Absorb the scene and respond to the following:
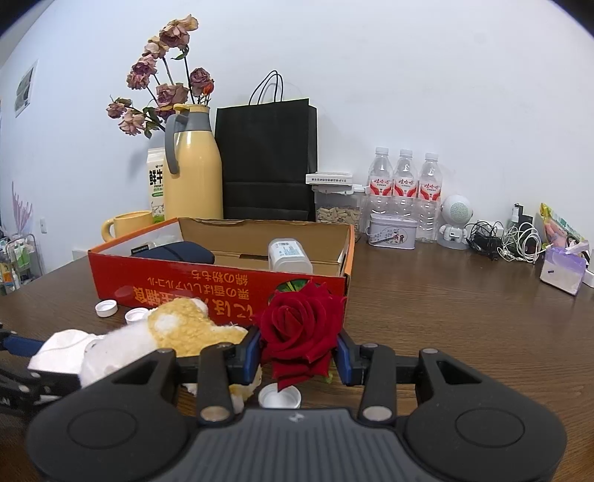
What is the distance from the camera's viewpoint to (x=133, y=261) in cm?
26.8

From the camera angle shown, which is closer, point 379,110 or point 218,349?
point 218,349

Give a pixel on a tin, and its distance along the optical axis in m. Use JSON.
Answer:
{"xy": [391, 232], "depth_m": 0.569}

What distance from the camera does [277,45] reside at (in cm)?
59.3

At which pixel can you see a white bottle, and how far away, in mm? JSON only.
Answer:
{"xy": [289, 256], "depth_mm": 295}

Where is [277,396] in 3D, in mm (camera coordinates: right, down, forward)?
(-14, 92, 182)

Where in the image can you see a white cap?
(279,396)

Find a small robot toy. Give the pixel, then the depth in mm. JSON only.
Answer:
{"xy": [454, 222], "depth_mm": 596}

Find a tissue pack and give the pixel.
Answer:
[563,268]

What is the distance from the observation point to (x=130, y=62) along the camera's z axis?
693mm

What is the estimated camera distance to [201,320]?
0.19 metres

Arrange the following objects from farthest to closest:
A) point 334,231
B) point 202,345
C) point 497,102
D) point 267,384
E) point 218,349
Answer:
point 497,102, point 334,231, point 267,384, point 202,345, point 218,349

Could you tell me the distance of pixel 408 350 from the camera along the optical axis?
24.4cm

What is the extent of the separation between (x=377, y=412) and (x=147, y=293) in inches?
11.56

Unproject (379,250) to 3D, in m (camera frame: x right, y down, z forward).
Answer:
(0.172, -0.037, 0.564)

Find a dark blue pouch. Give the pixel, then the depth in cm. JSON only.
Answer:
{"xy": [182, 252], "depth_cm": 36.1}

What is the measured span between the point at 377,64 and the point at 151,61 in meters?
0.57

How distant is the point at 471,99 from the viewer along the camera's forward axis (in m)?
0.52

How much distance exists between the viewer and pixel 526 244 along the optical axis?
0.51m

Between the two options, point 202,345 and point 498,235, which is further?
point 498,235

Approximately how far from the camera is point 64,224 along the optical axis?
1052 mm

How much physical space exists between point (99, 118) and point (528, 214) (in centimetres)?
156.9

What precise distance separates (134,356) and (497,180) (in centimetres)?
82.7
